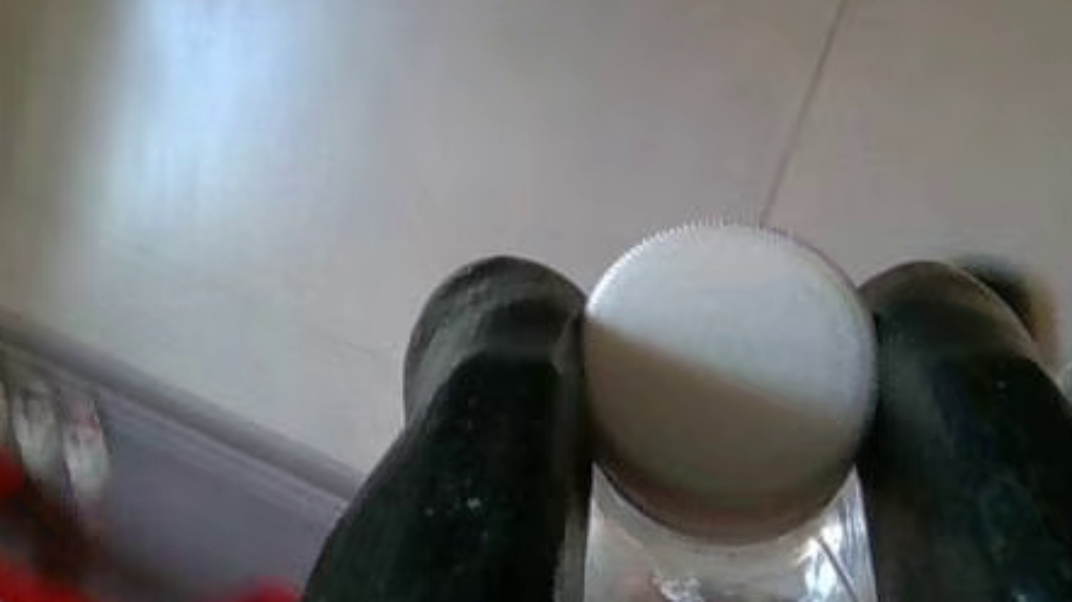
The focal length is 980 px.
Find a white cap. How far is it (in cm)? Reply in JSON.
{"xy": [726, 336], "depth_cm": 8.5}
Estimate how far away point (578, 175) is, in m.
0.686
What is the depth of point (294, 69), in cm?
74.5
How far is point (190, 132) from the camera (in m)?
0.779
